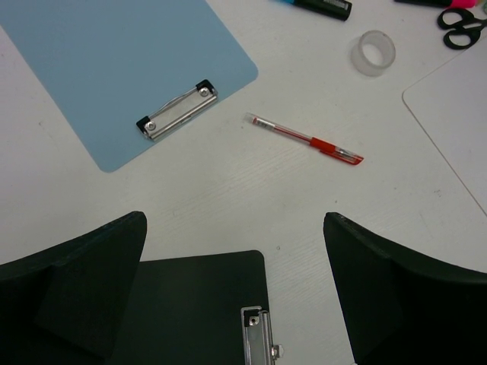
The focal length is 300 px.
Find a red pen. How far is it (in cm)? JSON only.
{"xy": [325, 147], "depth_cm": 34.7}
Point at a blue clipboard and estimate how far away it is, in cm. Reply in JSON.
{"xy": [110, 60], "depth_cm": 34.6}
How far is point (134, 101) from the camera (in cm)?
34.1
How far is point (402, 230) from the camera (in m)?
0.35
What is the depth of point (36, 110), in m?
0.33
